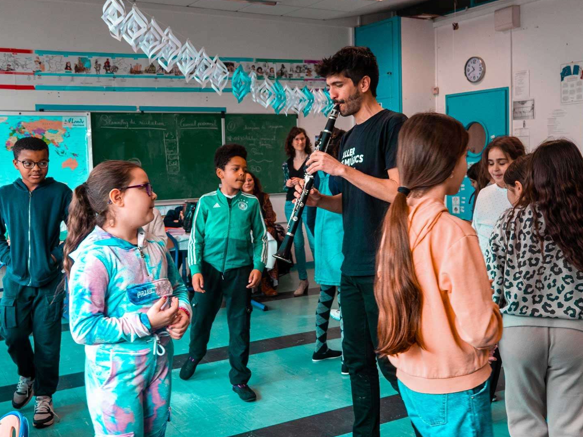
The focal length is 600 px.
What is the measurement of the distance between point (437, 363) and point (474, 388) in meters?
0.11

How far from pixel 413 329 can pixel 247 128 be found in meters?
5.61

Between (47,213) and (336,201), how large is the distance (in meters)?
1.42

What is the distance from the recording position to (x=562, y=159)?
1.78 m

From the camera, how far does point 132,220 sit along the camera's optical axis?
5.71 ft

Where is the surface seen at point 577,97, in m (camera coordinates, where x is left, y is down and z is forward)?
(-2.49, -1.06, 5.16)

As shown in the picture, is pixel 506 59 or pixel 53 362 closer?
pixel 53 362

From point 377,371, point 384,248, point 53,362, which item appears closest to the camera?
point 384,248

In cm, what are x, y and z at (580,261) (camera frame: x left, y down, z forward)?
(-84, 12, 173)

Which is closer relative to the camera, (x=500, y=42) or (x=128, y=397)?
(x=128, y=397)

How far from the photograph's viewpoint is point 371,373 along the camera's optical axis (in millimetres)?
2234

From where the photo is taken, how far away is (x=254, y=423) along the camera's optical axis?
9.54 ft

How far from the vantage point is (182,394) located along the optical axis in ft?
10.9

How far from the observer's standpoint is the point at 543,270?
1.79m

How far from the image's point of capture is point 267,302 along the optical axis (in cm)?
548

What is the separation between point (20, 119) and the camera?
565 cm

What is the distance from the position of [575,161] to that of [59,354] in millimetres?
2648

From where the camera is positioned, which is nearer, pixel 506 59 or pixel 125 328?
pixel 125 328

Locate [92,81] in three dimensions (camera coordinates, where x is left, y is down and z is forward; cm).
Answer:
(200, -137, 600)

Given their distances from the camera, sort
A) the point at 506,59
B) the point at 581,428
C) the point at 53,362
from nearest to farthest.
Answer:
the point at 581,428
the point at 53,362
the point at 506,59

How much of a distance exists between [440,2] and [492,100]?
4.46 feet

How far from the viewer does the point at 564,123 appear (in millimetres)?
5303

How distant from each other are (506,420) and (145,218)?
1.96m
